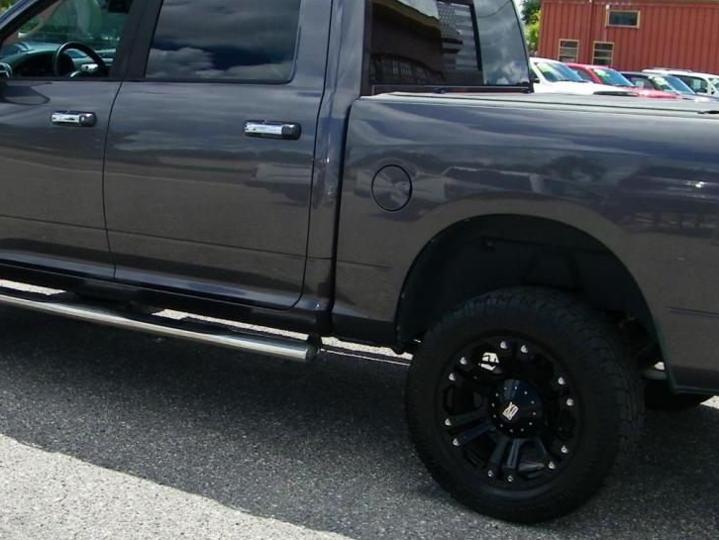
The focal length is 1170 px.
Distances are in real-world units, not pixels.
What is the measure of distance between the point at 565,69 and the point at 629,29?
1853 cm

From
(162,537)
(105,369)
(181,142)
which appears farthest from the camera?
(105,369)

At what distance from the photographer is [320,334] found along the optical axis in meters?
4.76

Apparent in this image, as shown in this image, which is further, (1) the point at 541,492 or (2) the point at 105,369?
(2) the point at 105,369

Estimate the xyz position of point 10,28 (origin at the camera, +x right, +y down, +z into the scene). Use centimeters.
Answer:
(-165, -114, 551)

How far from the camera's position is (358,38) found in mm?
4658

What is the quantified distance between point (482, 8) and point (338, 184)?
162 centimetres

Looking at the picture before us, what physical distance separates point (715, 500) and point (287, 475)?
169 centimetres

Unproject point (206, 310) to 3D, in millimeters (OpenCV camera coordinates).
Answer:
(-658, 174, 4998)

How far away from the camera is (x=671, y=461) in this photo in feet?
16.6

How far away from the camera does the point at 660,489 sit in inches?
185

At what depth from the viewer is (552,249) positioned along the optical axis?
441 centimetres

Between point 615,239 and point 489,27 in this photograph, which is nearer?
point 615,239

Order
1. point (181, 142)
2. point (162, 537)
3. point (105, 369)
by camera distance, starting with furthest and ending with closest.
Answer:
point (105, 369) → point (181, 142) → point (162, 537)

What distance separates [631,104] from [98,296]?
99.3 inches

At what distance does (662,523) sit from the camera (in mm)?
4371

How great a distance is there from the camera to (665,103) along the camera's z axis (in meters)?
4.33

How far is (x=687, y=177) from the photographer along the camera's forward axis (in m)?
3.83

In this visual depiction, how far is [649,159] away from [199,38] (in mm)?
2066

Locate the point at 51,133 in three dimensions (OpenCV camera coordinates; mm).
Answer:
(-1384, -613, 5227)

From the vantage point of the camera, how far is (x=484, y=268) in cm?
461

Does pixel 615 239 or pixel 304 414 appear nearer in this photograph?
pixel 615 239

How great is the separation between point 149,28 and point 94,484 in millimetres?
2020
